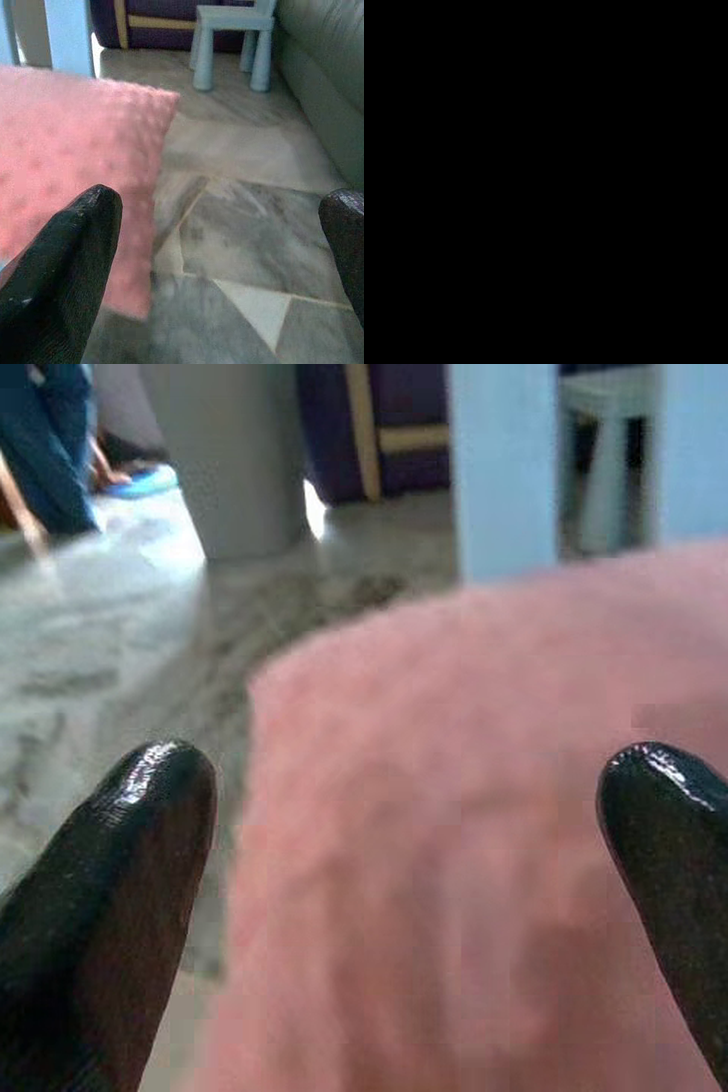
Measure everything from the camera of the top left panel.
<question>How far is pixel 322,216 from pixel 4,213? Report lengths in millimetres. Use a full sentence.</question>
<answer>From pixel 322,216 to pixel 4,213 it is 197mm.</answer>
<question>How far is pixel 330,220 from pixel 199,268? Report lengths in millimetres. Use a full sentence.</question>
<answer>From pixel 330,220 to pixel 199,268 it is 519mm.</answer>
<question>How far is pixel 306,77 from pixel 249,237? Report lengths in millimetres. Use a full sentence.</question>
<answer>From pixel 306,77 to pixel 249,237 it is 556mm.</answer>
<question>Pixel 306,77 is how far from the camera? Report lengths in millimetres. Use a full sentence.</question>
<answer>The picture puts pixel 306,77 at a depth of 907mm.</answer>
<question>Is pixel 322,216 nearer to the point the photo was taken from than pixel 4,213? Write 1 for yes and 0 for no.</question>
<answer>1</answer>
